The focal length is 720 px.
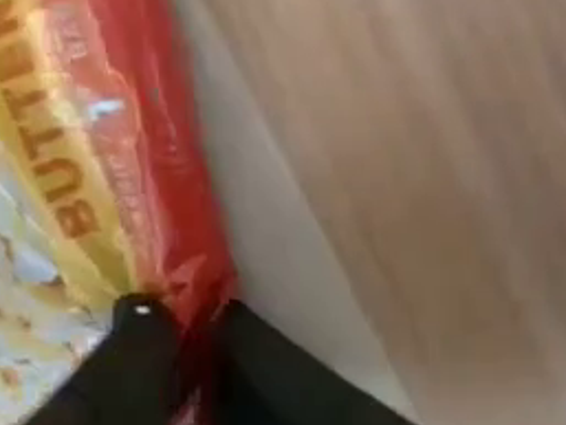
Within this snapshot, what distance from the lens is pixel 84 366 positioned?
7.8 cm

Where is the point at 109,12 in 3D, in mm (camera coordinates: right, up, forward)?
(-21, 25, 85)

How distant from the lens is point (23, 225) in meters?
0.096

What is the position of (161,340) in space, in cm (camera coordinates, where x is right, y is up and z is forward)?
(-1.5, -1.6, 8.7)

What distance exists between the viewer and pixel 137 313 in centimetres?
9.6

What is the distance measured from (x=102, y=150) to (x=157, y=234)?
0.013 metres

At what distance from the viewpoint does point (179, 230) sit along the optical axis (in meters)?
0.096

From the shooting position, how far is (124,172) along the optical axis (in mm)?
92

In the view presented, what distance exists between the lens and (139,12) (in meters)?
0.086

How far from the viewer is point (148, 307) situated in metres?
0.097

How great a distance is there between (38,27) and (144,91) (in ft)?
0.051

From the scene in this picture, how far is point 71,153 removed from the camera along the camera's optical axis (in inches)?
3.59

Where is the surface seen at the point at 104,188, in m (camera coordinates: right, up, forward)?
(-0.024, 0.003, 0.093)

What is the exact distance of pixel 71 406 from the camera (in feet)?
0.222
